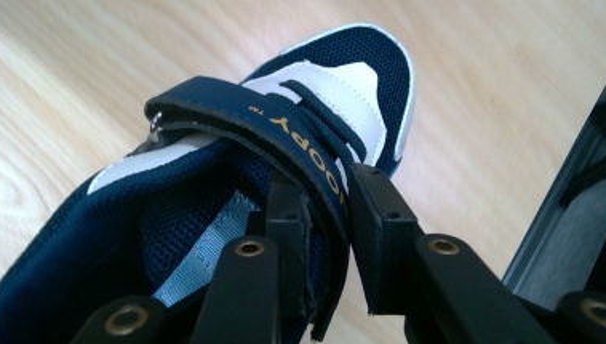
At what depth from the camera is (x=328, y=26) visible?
21.8 centimetres

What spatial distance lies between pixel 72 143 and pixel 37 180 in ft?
0.074

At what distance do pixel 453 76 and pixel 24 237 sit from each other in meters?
0.265

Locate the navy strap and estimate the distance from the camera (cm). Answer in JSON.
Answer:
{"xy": [277, 127], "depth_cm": 9.2}

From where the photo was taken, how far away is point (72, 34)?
172 millimetres

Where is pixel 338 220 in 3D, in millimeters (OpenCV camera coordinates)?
(10, 13, 95)

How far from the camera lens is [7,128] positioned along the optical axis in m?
0.157

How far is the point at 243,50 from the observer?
0.199 meters

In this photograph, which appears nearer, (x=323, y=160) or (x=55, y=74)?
(x=323, y=160)

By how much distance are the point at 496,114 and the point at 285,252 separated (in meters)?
0.229

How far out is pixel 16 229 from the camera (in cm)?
15.2

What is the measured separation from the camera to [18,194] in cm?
15.4

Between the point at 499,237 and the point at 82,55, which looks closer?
the point at 82,55

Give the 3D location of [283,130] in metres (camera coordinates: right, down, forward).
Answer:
(-0.005, -0.011, 0.093)

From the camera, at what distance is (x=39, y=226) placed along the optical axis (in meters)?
0.154

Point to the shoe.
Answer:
(221,207)

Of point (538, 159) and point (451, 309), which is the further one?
point (538, 159)

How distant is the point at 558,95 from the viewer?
0.271 m

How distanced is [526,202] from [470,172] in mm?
50
